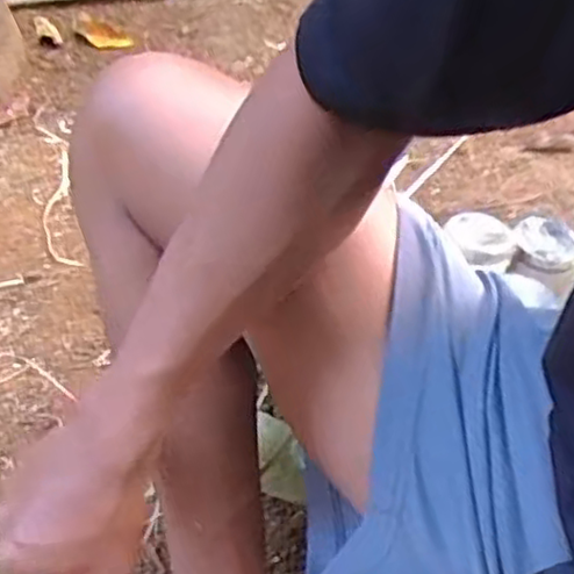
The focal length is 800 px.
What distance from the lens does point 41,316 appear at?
86.3cm

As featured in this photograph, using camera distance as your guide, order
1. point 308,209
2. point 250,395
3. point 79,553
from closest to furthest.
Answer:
point 308,209 → point 79,553 → point 250,395

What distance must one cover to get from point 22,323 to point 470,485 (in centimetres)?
57.7

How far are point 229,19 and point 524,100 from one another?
1003mm

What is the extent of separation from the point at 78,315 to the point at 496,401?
54.8 centimetres

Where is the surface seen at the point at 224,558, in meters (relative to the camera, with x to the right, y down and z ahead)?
(-0.043, 0.189, 0.545)

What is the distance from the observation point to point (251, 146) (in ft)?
1.211

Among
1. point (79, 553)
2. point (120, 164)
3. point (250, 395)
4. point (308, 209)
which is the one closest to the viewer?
point (308, 209)

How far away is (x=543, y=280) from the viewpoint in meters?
0.695

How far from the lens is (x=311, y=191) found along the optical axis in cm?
36.8

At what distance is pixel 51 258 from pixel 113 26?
1.598ft

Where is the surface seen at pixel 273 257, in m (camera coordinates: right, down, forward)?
(-0.007, -0.014, 0.375)

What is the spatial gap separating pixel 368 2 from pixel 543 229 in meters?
0.441

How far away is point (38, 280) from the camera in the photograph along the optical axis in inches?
35.51

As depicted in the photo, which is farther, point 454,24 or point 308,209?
point 308,209

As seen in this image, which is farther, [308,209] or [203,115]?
[203,115]

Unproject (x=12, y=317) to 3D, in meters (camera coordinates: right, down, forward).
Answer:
(-0.303, 0.034, 0.861)

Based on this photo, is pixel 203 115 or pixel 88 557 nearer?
pixel 88 557

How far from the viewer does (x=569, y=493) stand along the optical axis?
365mm

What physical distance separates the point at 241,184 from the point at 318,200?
0.121ft

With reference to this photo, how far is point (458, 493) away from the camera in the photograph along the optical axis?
0.434 metres

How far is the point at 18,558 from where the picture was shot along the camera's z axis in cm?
41.5

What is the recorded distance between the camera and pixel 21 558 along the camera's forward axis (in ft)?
1.360
